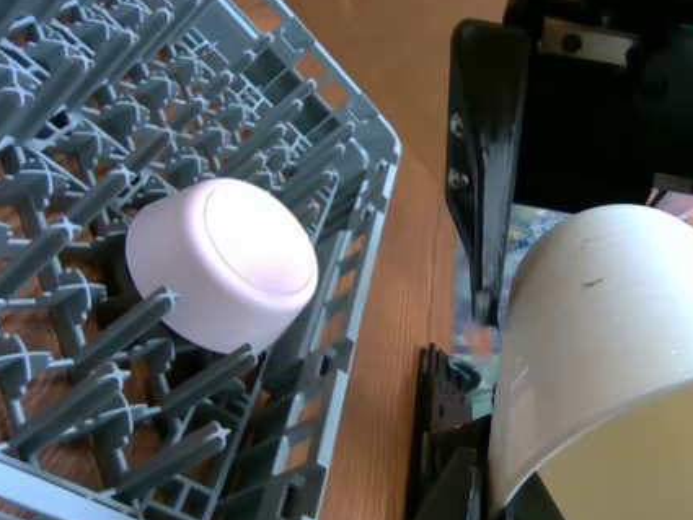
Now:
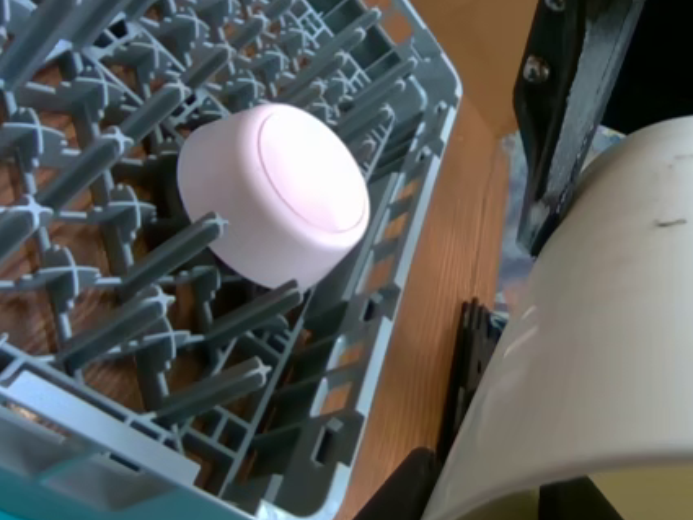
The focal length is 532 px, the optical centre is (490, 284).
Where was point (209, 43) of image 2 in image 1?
[150, 125]
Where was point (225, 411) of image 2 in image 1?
[187, 480]
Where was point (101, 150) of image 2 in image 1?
[50, 239]
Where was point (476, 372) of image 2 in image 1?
[438, 415]
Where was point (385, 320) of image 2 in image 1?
[340, 373]
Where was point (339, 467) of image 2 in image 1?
[304, 519]
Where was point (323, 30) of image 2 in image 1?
[262, 101]
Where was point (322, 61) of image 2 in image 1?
[262, 132]
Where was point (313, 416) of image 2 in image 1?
[276, 474]
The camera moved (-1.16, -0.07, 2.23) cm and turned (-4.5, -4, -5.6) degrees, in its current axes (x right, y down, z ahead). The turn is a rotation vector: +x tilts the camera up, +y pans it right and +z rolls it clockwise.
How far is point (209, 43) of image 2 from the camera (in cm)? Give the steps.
Same point in image 1: (150, 125)
Lens distortion: small
With the camera's turn undone = (150, 125) rotated by (4.5, 4, 5.6) degrees = (210, 55)
Shift in y = 55 − 43 = 12 px
Pixels from centre = 55 − 284 = -229 px
Depth = (focal length × move down − pixels from centre × move ahead) / shift = (532 × (-0.07) − (-229) × 2.23) / 12 = (-37.24 − (-510.67)) / 12 = 473.43 / 12 = 39.5 cm
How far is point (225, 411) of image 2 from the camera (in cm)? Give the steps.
Same point in image 1: (187, 480)
Lens distortion: small
With the camera's turn undone = (187, 480) rotated by (4.5, 4, 5.6) degrees = (226, 401)
Shift in y = 401 − 411 = -10 px
Pixels from centre = 401 − 284 = 117 px
Depth = (focal length × move down − pixels from centre × move ahead) / shift = (532 × (-0.07) − 117 × 2.23) / (-10) = (-37.24 − 260.91) / (-10) = -298.15 / (-10) = 29.8 cm
